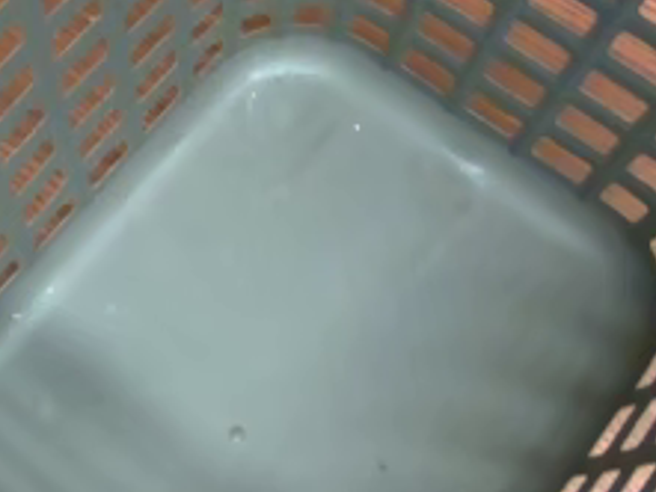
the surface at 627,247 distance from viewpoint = 0.421 metres
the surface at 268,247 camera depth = 0.400 metres
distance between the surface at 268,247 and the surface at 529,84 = 0.115 metres
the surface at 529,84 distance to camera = 0.391 metres
